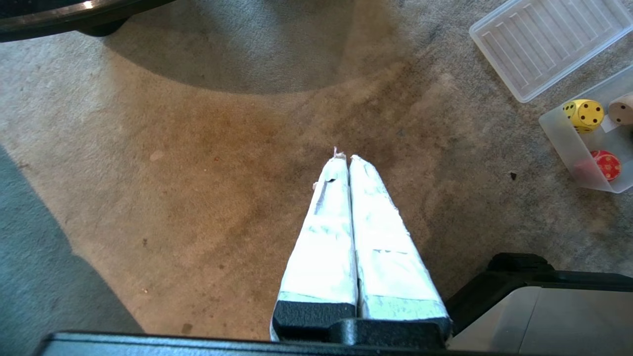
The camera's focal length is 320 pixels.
The yellow die measures 6 centimeters across.
Relative to the camera, the yellow die sits at a depth of 57 centimeters.
